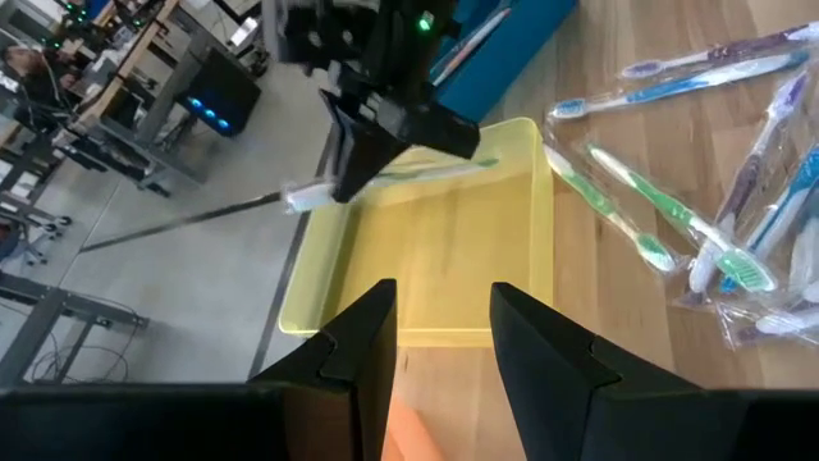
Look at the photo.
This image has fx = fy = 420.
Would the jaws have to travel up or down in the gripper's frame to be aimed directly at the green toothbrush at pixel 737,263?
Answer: Shift down.
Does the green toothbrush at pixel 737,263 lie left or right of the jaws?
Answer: Looks like right.
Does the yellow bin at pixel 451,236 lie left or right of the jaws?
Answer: Looks like right.
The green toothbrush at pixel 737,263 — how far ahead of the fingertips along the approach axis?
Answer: 0.140 m ahead.
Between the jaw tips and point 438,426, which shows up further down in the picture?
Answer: Point 438,426 is further down in the picture.
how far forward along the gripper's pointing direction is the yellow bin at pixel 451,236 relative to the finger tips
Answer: 0.312 m in the pointing direction.
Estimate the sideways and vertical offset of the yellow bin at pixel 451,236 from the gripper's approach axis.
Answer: The gripper should go 0.030 m right and 0.095 m down.
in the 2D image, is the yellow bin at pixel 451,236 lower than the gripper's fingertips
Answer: No.
